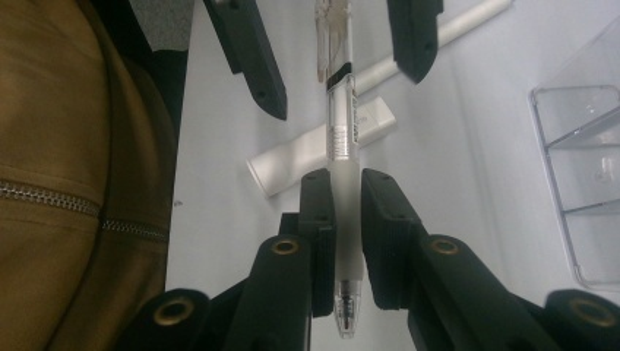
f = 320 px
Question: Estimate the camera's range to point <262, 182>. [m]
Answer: Approximately 0.17 m

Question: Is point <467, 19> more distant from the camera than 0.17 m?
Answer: Yes

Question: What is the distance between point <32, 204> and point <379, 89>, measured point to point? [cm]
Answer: Approximately 21 cm

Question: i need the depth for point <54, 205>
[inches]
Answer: Approximately 7 in

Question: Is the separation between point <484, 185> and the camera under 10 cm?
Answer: No

